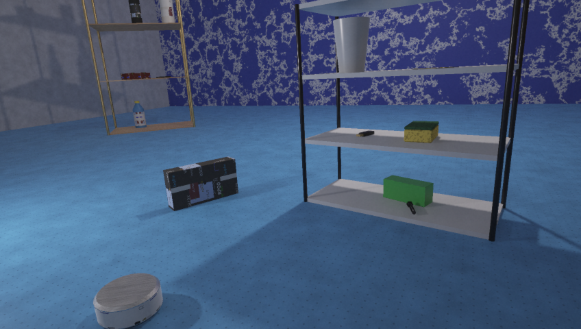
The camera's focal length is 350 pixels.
From the viewpoint of this photo, the sponge seen at 421,131 is 27.8 in away.
As the crow flies, the cup seen at 351,43 to the block seen at 408,190 is 13.6 in.
In this photo, of the box seen at 200,182 and the cup seen at 351,43, the one closer to the camera is the cup.
From the camera's viewpoint, the farther of the point at 525,253 and the point at 386,197 is the point at 386,197.
